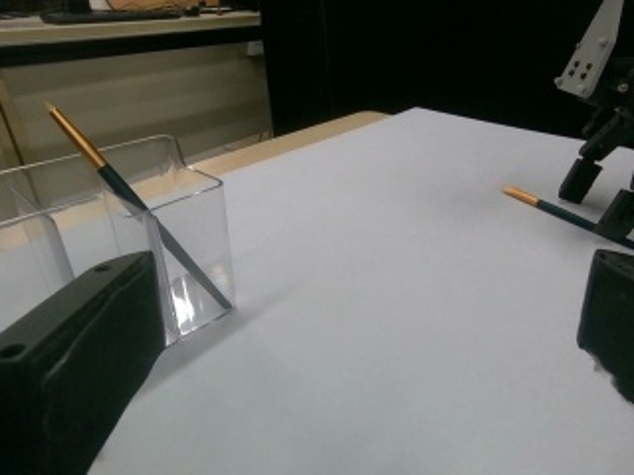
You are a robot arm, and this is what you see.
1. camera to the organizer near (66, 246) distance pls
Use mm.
184 millimeters
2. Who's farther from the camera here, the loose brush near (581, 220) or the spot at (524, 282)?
the loose brush near (581, 220)
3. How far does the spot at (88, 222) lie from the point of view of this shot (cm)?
18.9 centimeters
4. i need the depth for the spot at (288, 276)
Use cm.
30.5 centimeters
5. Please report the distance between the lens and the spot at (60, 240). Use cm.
18.0 centimeters
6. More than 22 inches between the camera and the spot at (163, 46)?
yes
